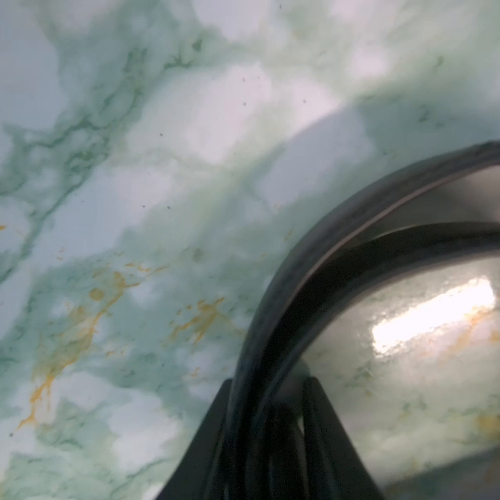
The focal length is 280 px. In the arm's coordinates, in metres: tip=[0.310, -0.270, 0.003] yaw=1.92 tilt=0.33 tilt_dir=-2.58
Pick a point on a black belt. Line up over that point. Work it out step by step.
Black belt: at (236, 457)
Going straight down, the gripper lands at: (262, 395)
Gap right in the picture ≈ -0.006 m
Gap up in the picture ≈ -0.002 m
Picture right, in the arm's axes = (cos(yaw), sin(yaw)) = (cos(1.92), sin(1.92)) = (-0.342, 0.940)
Picture up, in the arm's axes = (-sin(yaw), cos(yaw)) = (-0.940, -0.342)
Move = gap right × picture right + gap up × picture up = -0.006 × (-0.342, 0.940) + (-0.002) × (-0.940, -0.342) = (0.004, -0.005) m
Target = tip + move = (0.310, -0.270) + (0.004, -0.005) = (0.314, -0.275) m
Distance to move = √(0.004² + (-0.005)²) = 0.006 m
Already lined up (within 0.02 m)? 0.006 < 0.02, so yes
